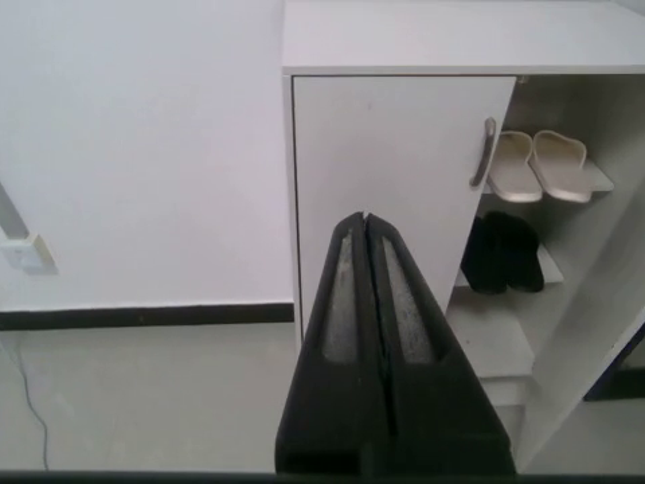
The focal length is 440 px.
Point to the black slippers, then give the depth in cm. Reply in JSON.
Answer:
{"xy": [503, 253], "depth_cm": 87.6}

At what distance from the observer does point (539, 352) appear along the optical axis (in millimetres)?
949

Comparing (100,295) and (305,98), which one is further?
(100,295)

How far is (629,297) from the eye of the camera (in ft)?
2.341

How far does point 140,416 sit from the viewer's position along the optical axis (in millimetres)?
1027

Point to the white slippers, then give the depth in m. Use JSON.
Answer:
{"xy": [547, 162], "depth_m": 0.716}

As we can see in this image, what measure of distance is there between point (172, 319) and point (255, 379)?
0.940 ft

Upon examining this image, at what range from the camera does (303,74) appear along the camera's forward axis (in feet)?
1.521

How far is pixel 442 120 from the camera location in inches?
20.45

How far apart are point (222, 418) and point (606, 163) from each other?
945 mm

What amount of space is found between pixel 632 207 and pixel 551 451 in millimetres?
633

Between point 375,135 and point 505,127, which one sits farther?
point 505,127

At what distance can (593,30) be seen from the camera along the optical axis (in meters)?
0.572

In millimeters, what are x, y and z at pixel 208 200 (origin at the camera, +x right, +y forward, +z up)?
(-242, 944, 87)

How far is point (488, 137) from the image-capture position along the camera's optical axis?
0.530 meters

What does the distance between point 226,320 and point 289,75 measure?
0.866 meters

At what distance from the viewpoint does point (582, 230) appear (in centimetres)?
79.2

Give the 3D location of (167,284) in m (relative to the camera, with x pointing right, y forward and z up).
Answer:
(-0.389, 1.108, -0.107)

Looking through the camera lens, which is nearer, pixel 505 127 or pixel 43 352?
pixel 505 127
